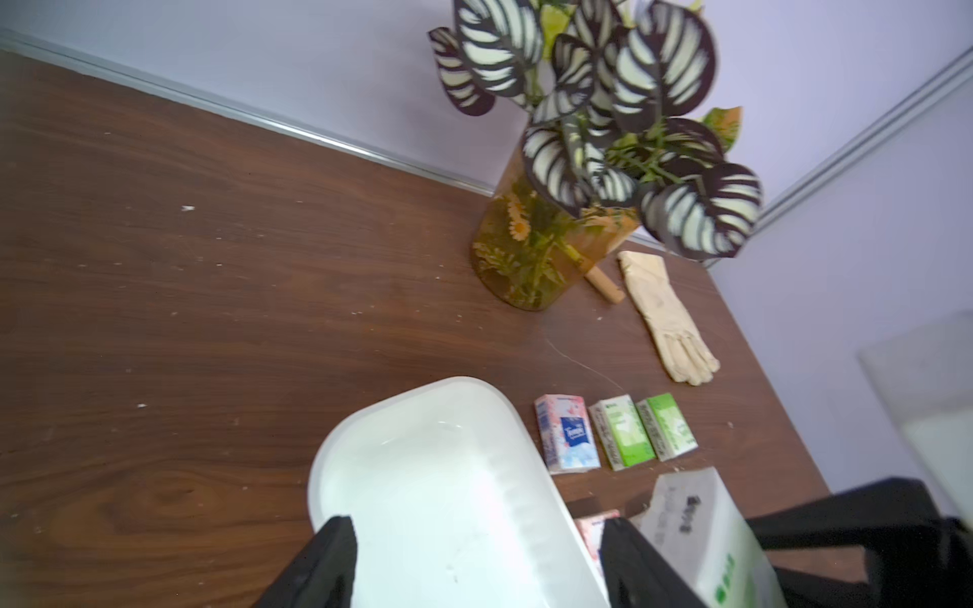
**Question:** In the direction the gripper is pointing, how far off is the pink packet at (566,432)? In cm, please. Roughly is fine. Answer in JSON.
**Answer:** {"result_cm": 21}

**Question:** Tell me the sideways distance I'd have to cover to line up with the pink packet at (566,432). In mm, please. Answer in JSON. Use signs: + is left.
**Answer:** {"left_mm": -83}

